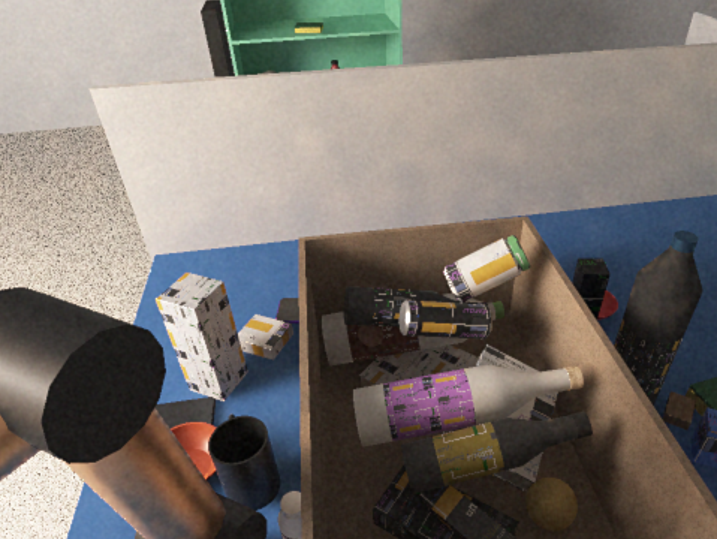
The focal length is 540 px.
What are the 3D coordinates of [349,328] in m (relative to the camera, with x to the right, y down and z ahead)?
(-0.014, 0.098, 0.892)

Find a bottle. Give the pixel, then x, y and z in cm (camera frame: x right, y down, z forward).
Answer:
(485, 449), at (15.2, 21.5, 62.6)

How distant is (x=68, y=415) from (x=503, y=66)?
1063 millimetres

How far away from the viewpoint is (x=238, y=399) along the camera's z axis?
36.51 inches

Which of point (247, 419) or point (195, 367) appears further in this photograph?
point (195, 367)

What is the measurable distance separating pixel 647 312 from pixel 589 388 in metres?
0.14

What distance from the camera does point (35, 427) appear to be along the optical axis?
0.33 meters

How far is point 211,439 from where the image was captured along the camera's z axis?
0.73 meters

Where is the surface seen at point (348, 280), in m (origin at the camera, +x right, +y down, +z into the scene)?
(-0.018, 0.021, 0.969)

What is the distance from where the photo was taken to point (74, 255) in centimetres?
256.2

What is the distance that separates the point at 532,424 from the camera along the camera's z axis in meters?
0.64

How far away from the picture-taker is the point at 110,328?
35.1 centimetres

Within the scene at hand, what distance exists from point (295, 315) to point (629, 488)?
0.67 meters

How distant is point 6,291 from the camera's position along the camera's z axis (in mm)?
390

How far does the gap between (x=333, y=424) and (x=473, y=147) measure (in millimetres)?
712

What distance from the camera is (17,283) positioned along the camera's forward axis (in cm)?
240.6

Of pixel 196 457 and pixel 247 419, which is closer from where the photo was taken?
pixel 247 419
